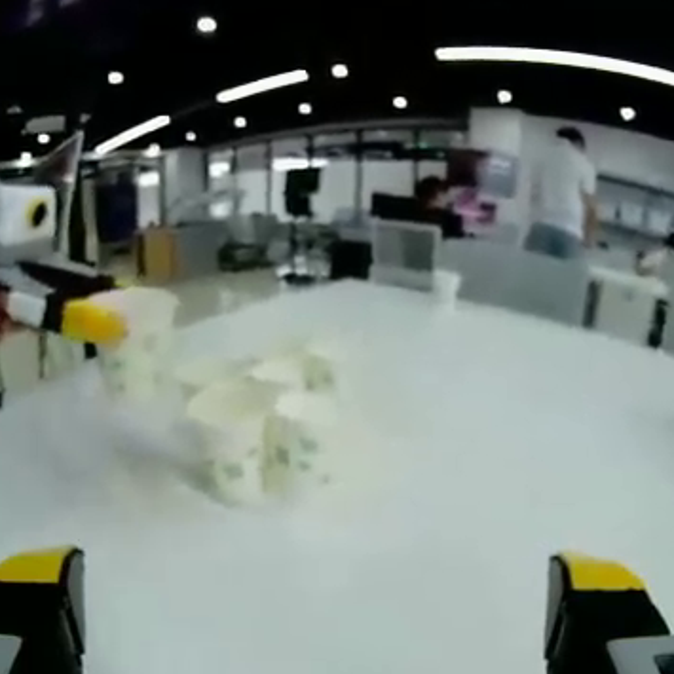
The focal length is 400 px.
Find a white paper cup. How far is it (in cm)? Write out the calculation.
Pixel: (228, 412)
Endpoints: (221, 499), (232, 379)
Size in the image = √((232 - 221)² + (499 - 379)²) = 121 px
Actual size ≈ 10.8 cm
Depth = focal length × actual size / size in the image = 400 × 10.8 / 121 = 35.7 cm
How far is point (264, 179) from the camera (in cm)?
520.3
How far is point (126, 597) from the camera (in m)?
0.23
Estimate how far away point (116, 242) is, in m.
5.02
